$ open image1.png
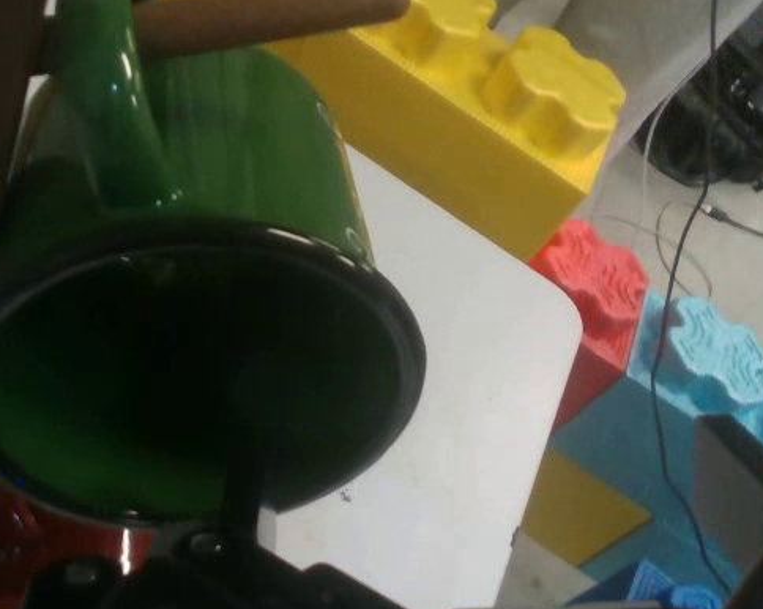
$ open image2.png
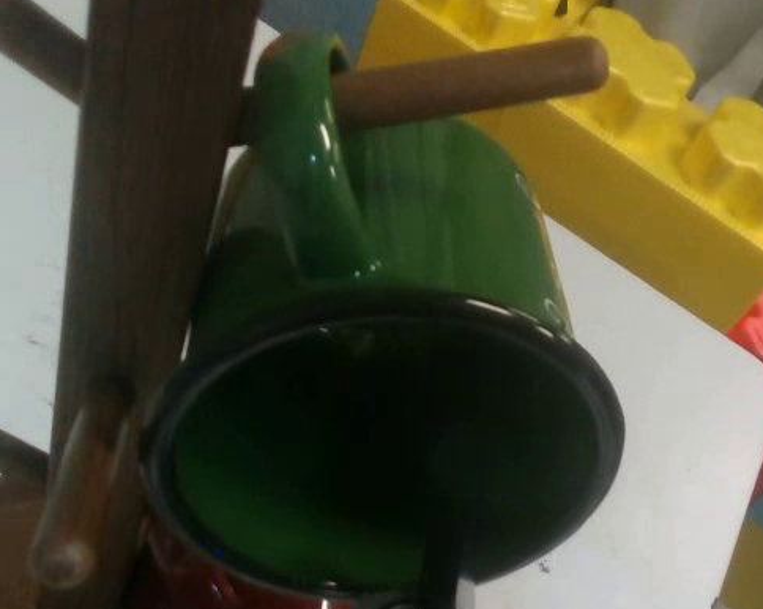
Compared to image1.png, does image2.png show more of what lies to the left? yes
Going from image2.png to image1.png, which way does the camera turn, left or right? right
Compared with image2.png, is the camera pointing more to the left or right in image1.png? right
